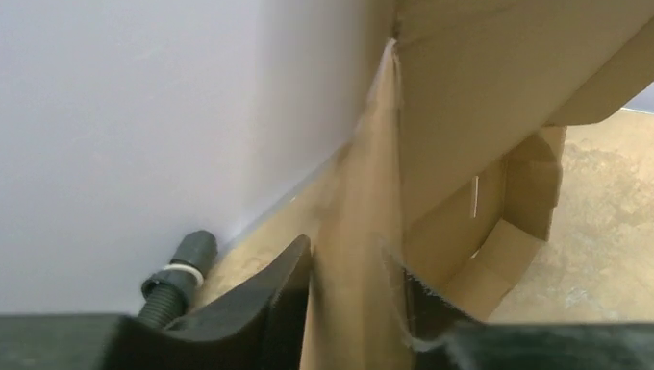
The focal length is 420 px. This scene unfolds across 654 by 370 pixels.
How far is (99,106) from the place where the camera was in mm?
496

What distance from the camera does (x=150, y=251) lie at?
1.953ft

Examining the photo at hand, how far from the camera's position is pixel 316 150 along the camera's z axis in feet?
2.42

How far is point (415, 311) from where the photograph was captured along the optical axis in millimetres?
81

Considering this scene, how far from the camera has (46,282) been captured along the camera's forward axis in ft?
1.72

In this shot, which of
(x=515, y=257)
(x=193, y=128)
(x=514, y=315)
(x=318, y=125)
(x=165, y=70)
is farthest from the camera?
(x=318, y=125)

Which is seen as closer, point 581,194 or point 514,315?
point 514,315

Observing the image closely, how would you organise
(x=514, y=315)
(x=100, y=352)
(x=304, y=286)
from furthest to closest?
(x=514, y=315) → (x=304, y=286) → (x=100, y=352)

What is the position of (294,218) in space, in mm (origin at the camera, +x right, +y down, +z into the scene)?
(-48, 51, 644)

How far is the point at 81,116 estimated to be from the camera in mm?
488

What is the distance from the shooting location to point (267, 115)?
649 mm

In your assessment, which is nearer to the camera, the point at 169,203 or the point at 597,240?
the point at 597,240

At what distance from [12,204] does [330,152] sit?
45.5 centimetres

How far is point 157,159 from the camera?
0.56 m

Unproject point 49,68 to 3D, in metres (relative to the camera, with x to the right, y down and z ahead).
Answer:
(-0.291, -0.123, 0.455)

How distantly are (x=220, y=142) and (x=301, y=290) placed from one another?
528 mm

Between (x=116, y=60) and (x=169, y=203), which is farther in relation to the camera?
(x=169, y=203)

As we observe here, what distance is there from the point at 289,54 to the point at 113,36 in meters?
0.24

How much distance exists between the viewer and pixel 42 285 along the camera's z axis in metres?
0.52

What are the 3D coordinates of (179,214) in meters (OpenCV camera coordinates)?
(-0.207, 0.042, 0.606)

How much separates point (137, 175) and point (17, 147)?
0.410 ft

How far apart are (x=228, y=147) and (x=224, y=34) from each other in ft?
0.52

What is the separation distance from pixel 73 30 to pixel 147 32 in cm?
7.5
